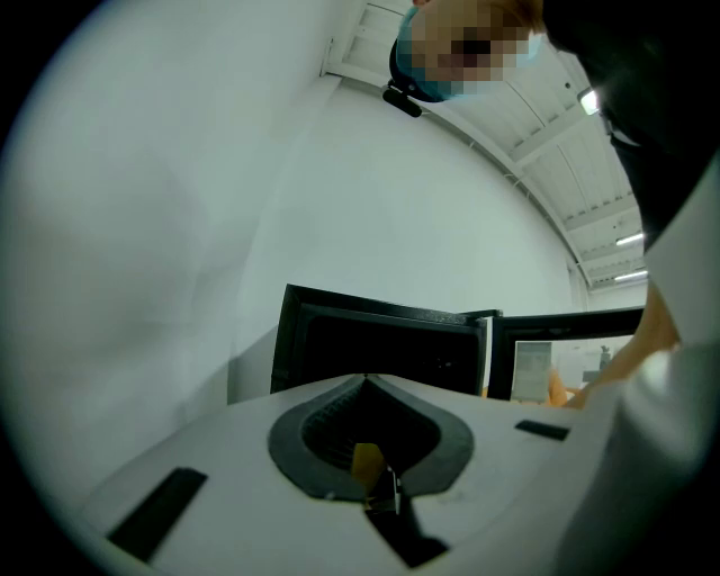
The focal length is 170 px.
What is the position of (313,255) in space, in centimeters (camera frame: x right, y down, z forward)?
(-15.9, -10.4, 54.8)

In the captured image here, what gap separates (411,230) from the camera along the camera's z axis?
28.46 inches

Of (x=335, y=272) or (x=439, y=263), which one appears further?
(x=439, y=263)

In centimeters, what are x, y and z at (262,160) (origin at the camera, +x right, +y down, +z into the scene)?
(-38.3, -49.5, 51.6)

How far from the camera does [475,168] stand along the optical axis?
119.8 centimetres

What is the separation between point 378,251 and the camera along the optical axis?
642 mm

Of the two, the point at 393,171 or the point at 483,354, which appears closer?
the point at 483,354

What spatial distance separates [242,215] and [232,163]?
0.249 meters

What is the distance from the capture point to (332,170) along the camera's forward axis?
2.094 ft

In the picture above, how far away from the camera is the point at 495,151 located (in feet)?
4.549

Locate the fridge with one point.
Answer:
(383, 349)

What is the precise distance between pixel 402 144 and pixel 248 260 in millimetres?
1085

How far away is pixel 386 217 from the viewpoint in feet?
2.255

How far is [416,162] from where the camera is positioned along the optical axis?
0.864 meters

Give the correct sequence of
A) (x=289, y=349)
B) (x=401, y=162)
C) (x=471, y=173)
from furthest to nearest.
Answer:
1. (x=471, y=173)
2. (x=401, y=162)
3. (x=289, y=349)

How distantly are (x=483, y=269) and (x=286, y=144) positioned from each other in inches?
47.24

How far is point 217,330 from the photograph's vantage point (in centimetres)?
39.4

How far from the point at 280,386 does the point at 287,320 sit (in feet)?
0.261
